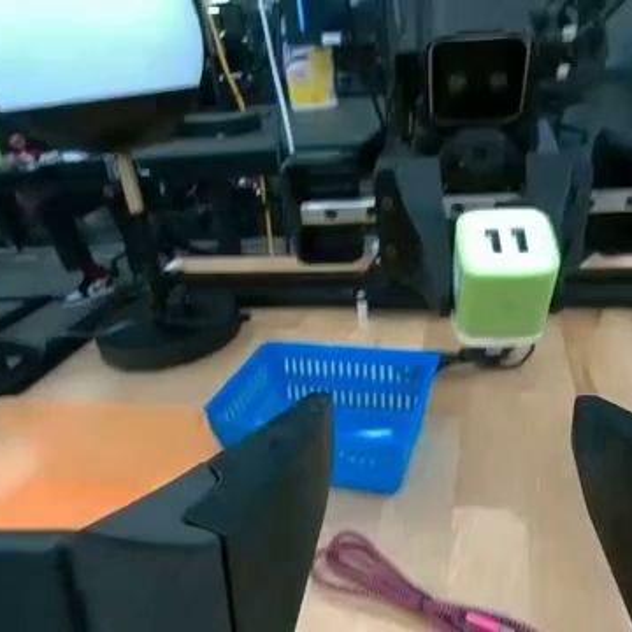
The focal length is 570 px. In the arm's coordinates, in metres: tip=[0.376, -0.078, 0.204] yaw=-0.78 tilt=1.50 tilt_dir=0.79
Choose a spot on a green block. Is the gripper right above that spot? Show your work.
Green block: pixel (508, 253)
Going straight down, the gripper lands: below the picture
Offset right in the picture ≈ 0.031 m
Offset up in the picture ≈ 0.092 m
Picture right, in the arm's axes = (cos(yaw), sin(yaw)) = (cos(-0.78), sin(-0.78)) = (0.711, -0.703)
Picture up, in the arm's axes = (-sin(yaw), cos(yaw)) = (0.703, 0.711)
Move = offset right * picture right + offset up * picture up = 0.031 * (0.711, -0.703) + 0.092 * (0.703, 0.711) = (0.087, 0.044) m
Goal = tip + move = (0.376, -0.078) + (0.087, 0.044) = (0.463, -0.034) m
Distance to move = sqrt(0.087^2 + 0.044^2) = 0.097 m
Lined up (within 0.02 m)? 0.097 >= 0.02, so no
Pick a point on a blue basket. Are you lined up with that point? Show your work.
Blue basket: pixel (374, 380)
Going straight down, the gripper lands: below the picture
Offset right in the picture ≈ -0.026 m
Offset up in the picture ≈ 0.315 m
Picture right, in the arm's axes = (cos(yaw), sin(yaw)) = (cos(-0.78), sin(-0.78)) = (0.711, -0.703)
Picture up, in the arm's axes = (-sin(yaw), cos(yaw)) = (0.703, 0.711)
Move = offset right * picture right + offset up * picture up = -0.026 * (0.711, -0.703) + 0.315 * (0.703, 0.711) = (0.203, 0.242) m
Goal = tip + move = (0.376, -0.078) + (0.203, 0.242) = (0.579, 0.164) m
Distance to move = sqrt(0.203^2 + 0.242^2) = 0.316 m
Lined up (within 0.02 m)? 0.316 >= 0.02, so no
